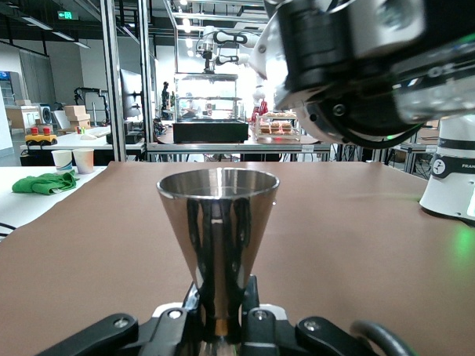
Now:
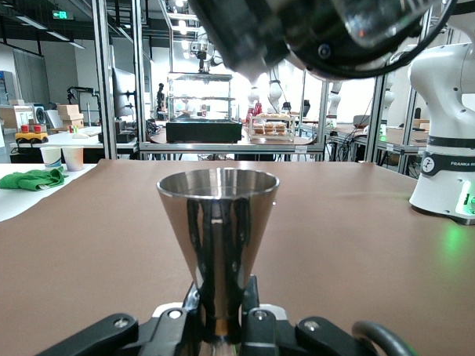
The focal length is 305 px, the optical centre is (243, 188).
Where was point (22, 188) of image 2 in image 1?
[36, 192]
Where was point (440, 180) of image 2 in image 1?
[451, 182]
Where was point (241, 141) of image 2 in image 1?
[248, 141]
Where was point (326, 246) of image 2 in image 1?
[338, 250]
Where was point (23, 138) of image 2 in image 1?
[33, 140]
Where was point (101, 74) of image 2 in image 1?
[110, 76]
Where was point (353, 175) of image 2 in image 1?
[361, 175]
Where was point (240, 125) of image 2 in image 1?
[246, 125]
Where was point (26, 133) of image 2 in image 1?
[35, 135]
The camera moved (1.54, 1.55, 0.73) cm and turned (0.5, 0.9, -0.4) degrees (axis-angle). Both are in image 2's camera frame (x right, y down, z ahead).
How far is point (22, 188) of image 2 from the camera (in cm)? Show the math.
Same point in image 1: (36, 192)
Lens distortion: small
Corrected for the turn = (36, 192) rotated by (-0.5, -0.9, 0.4) degrees = (29, 193)
Parallax in x = 29 - 22 = 7 px, too small to triangulate
Depth by eye ≈ 88.5 cm
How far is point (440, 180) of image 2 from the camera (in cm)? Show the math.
Same point in image 1: (451, 182)
Lens distortion: small
Corrected for the turn = (451, 182) rotated by (-0.5, -0.9, 0.4) degrees = (444, 186)
Parallax in y = 186 - 180 = 6 px, too small to triangulate
Depth by eye ≈ 71.6 cm
